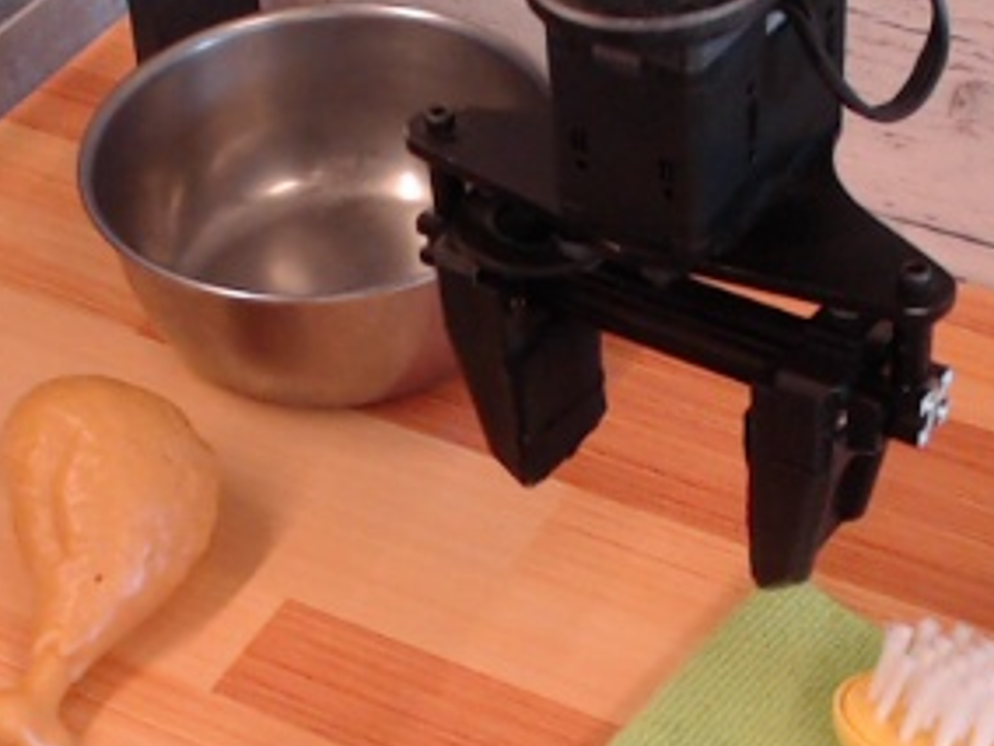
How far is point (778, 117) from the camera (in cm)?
33.8
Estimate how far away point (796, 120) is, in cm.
34.3
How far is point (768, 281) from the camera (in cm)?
33.0
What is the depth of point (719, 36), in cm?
31.2
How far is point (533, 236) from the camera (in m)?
0.371
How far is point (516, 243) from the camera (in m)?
0.370
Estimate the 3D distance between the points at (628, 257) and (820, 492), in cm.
4.9
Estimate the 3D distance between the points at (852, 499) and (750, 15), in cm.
10.0
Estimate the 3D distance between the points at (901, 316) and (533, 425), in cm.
8.9
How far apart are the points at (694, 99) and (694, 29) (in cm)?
1.4
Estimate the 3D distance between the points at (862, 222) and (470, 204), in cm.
7.1
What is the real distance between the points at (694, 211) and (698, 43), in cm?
2.9
